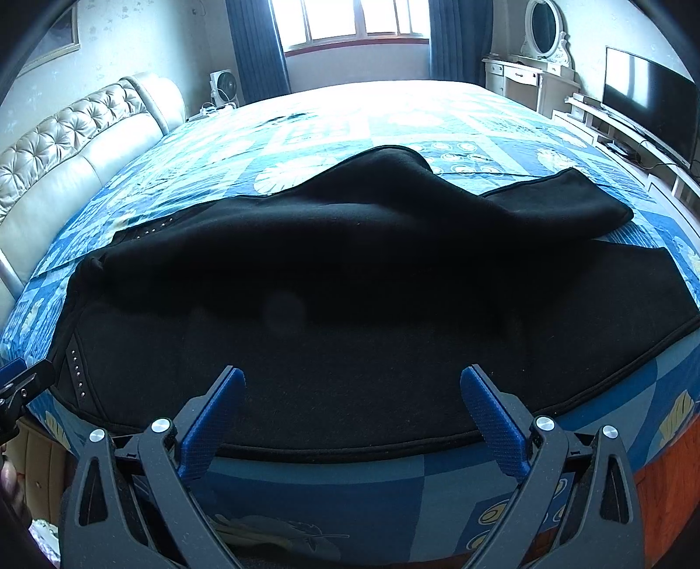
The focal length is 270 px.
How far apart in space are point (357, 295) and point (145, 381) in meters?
0.18

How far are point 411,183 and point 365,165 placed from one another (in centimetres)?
4.9

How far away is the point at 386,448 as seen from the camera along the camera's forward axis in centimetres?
12.4

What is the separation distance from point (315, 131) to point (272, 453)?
599mm

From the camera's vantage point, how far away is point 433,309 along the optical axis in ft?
0.58

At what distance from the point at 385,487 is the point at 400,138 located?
491 millimetres

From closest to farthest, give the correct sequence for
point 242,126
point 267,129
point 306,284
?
point 306,284, point 267,129, point 242,126

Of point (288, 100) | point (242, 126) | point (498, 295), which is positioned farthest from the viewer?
point (288, 100)

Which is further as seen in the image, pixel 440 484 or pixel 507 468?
pixel 440 484

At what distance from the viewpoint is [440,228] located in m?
0.18

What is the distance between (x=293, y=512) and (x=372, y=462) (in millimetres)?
55

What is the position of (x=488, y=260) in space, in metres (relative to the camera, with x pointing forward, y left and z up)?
(0.190, -0.105, 0.026)

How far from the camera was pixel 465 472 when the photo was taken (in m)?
0.11

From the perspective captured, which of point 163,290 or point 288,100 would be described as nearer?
point 163,290

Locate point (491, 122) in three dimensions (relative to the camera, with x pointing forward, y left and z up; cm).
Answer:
(49.7, -34.0, 42.3)

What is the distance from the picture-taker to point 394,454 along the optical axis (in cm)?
12.4

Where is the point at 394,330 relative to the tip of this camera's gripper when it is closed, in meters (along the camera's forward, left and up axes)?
(0.040, -0.025, 0.013)

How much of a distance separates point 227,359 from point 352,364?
86mm

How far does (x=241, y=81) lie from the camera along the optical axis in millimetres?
2064

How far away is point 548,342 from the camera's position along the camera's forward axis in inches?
5.75

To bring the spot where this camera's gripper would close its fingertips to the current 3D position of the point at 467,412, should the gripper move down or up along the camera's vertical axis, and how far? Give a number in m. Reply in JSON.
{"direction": "down", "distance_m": 0.030}

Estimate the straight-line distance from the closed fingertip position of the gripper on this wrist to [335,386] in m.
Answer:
0.03

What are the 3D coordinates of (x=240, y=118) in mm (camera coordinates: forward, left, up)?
(881, 480, 742)

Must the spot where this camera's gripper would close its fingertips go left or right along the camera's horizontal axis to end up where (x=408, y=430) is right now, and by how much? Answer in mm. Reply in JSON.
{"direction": "right", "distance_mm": 28}

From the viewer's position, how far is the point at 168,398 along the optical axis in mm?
147

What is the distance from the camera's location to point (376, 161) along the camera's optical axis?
210 mm
